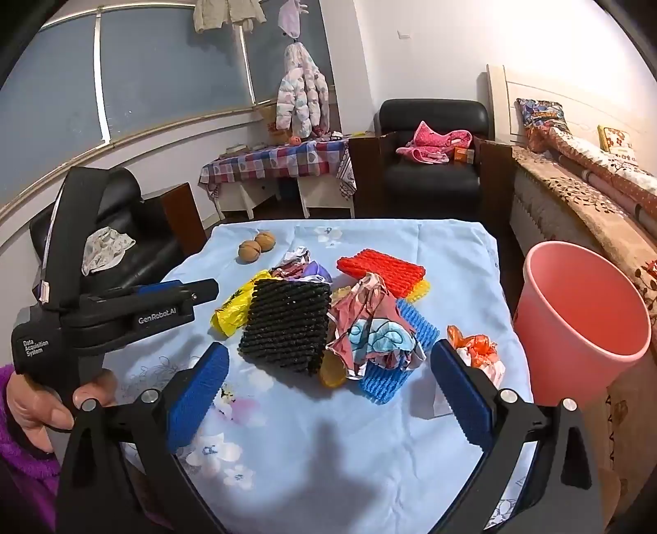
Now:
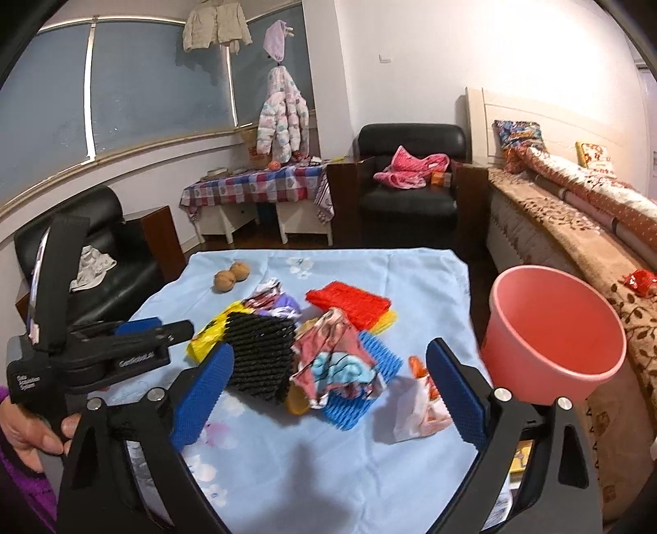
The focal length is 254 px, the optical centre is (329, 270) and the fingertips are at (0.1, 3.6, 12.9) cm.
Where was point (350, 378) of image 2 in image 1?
[391, 346]
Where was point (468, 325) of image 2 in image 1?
[501, 298]
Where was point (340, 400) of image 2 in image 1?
[377, 371]
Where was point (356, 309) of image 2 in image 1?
[391, 276]
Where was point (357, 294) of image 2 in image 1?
[391, 262]
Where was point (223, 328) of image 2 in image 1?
[250, 297]
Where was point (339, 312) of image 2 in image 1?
[377, 277]
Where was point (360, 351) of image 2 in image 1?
[400, 318]
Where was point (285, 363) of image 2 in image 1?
[319, 332]
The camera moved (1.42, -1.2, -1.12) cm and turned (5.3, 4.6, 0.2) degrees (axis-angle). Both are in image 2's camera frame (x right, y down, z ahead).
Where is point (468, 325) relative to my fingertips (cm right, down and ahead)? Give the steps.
Match in image 1: (501, 298)
Lens distortion: too large to triangulate
Estimated depth ≈ 26.0 cm
Right of the camera ≈ 16.2 cm
Down from the camera ≈ 6.4 cm
From the fingertips = (right, down, depth) − fingertips = (16.2, 6.4, 26.0) − (0.1, 3.6, 12.9) = (16.1, 2.8, 13.1) cm
Between the fingers? no
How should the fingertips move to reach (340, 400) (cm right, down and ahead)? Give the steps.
Match in image 1: (377, 371)
Lens distortion: too large to triangulate
Estimated depth ≈ 19.9 cm
Right of the camera ≈ 0.9 cm
Down from the camera ≈ 11.2 cm
From the fingertips = (right, down, depth) − fingertips = (0.9, 11.2, 19.9) − (0.1, 3.6, 12.9) = (0.8, 7.6, 7.0) cm
Between the fingers? no
